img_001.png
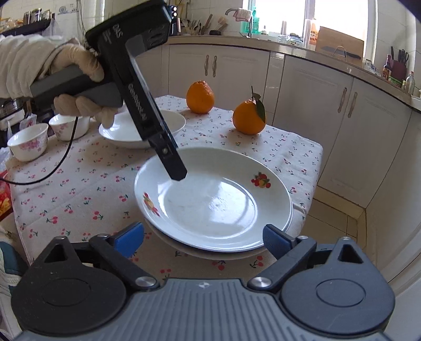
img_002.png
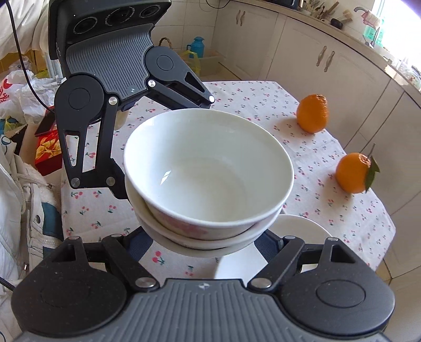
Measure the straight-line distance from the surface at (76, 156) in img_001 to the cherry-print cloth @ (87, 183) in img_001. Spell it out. Eleven centimetres
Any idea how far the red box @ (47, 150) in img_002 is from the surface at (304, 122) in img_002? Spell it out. Sixty-nine centimetres
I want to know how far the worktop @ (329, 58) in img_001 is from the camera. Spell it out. Sixty-six centimetres
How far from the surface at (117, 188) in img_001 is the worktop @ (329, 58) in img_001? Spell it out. One hundred one centimetres
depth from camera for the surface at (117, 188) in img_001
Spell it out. Twenty-six centimetres
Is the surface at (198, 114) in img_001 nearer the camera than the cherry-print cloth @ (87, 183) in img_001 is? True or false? False
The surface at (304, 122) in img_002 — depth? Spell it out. Thirty-nine centimetres
